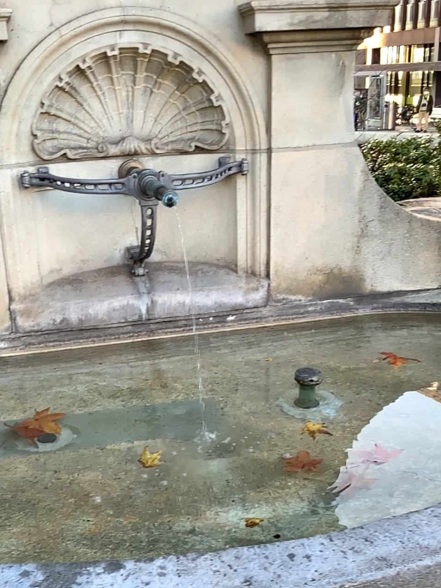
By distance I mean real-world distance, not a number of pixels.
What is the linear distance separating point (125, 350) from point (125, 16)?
43.3 inches

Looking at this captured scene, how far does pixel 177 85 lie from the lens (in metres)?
2.51

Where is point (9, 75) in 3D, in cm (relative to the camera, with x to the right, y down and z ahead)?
(-65, -67, 228)

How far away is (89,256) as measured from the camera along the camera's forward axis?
2.58 metres

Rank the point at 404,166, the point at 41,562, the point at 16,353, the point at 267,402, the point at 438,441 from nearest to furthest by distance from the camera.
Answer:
the point at 41,562 → the point at 438,441 → the point at 16,353 → the point at 267,402 → the point at 404,166

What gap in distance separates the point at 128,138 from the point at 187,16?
0.43 m

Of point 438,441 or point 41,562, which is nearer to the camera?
point 41,562

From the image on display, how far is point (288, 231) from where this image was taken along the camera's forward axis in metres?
2.65

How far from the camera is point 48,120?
2.41 meters

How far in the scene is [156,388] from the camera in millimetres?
2638

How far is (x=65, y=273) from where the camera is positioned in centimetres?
255

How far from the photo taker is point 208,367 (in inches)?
106

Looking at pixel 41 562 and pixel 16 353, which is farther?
pixel 16 353

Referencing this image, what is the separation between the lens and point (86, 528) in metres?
1.47

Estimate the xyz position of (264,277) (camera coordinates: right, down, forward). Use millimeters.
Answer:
(157, -59, 2685)

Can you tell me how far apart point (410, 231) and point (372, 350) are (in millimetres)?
467

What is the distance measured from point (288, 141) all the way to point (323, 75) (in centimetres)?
24

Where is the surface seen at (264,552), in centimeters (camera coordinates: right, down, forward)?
(8, 47, 132)

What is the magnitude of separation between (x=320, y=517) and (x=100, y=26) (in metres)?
1.64

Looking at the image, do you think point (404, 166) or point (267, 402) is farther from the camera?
point (404, 166)

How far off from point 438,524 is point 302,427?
23.7 inches

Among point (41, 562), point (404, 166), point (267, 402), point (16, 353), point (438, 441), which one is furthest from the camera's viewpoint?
point (404, 166)

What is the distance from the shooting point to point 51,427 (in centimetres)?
256
